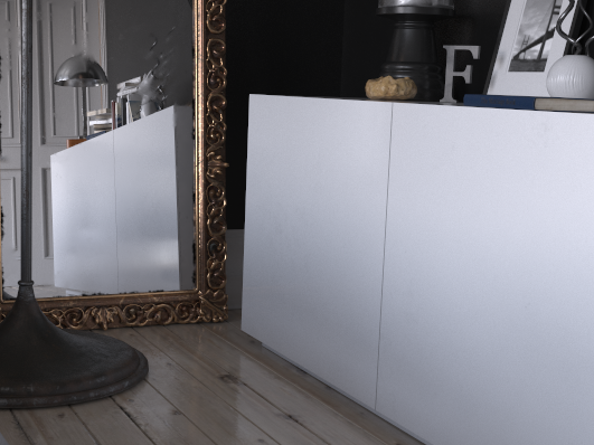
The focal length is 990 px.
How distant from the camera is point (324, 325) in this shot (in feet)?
9.77

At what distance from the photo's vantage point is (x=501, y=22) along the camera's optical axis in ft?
10.3

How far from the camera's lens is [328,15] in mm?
4117

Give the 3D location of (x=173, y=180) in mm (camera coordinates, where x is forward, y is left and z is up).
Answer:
(3738, 466, 159)

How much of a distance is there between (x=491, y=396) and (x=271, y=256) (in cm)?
119

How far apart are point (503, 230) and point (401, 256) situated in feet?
1.39

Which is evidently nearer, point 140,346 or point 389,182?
point 389,182

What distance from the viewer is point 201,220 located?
377 cm

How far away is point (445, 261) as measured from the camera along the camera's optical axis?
7.93ft

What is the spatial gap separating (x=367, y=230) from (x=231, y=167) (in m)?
1.38

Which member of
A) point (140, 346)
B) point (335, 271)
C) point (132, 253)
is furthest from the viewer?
point (132, 253)

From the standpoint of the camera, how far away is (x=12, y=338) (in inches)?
117

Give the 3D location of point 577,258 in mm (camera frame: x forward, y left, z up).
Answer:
(2016, -562, -73)

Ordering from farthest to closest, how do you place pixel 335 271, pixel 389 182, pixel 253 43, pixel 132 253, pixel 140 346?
pixel 253 43 > pixel 132 253 > pixel 140 346 > pixel 335 271 > pixel 389 182

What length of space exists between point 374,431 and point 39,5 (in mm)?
1908

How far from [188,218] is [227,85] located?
0.58 metres

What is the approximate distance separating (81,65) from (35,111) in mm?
238

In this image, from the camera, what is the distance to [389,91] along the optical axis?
3.08 m

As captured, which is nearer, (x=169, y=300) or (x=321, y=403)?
(x=321, y=403)

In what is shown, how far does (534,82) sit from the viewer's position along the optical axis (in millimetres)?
2959

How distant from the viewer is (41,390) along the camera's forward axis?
108 inches

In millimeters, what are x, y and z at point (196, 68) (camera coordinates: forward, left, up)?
(3739, 381, 581)

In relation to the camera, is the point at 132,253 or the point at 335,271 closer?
the point at 335,271
